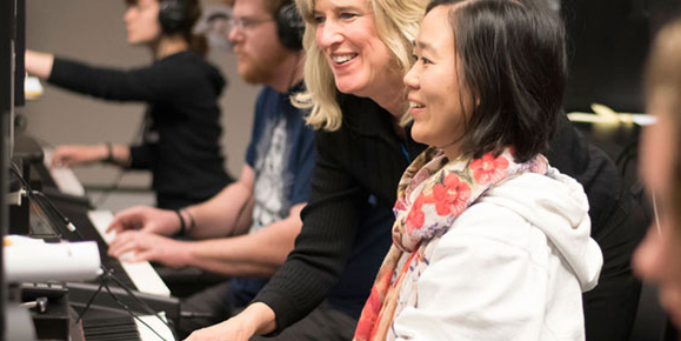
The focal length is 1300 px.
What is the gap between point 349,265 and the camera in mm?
2263

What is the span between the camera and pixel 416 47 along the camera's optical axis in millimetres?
1558

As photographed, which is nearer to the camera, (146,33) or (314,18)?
(314,18)

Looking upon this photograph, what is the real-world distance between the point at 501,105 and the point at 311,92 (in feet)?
2.23

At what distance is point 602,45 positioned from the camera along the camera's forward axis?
10.4 feet

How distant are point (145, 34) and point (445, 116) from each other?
95.1 inches

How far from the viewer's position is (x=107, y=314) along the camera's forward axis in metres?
2.08

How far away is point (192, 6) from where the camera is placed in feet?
12.1

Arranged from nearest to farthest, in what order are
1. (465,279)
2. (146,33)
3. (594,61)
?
1. (465,279)
2. (594,61)
3. (146,33)

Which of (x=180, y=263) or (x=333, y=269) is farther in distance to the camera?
(x=180, y=263)

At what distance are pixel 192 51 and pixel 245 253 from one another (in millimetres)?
1195

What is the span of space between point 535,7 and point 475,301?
0.39 m

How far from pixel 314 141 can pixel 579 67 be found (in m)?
0.86

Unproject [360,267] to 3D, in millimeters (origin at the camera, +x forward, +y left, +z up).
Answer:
(2260, -35, -169)

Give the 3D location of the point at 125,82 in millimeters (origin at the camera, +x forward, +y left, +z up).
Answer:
(3452, 566, 230)

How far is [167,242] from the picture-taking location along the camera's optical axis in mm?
2512

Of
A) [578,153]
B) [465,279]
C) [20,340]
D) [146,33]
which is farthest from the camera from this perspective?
[146,33]

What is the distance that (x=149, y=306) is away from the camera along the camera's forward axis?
221cm

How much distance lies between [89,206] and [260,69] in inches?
34.8

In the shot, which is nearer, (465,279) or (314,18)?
(465,279)

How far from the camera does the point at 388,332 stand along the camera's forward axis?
1.55m

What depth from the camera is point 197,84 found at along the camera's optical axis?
137 inches

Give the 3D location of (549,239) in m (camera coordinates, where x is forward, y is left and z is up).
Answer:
(1.43, -0.23, -0.08)
